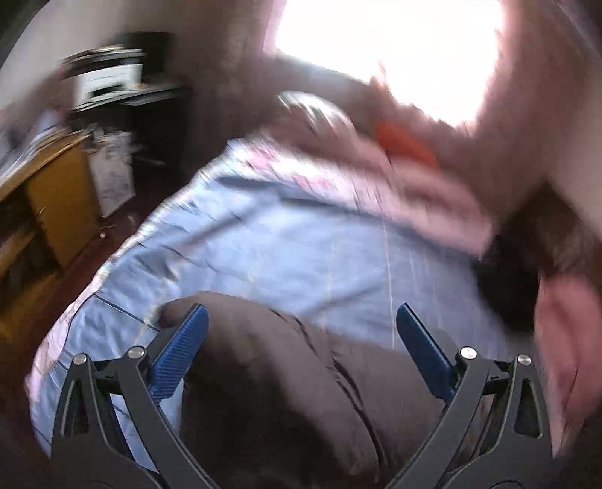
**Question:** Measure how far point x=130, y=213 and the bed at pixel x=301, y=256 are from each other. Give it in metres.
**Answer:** 1.249

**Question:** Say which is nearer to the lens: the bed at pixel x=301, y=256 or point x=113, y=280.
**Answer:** point x=113, y=280

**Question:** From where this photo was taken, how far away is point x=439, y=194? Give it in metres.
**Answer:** 1.036

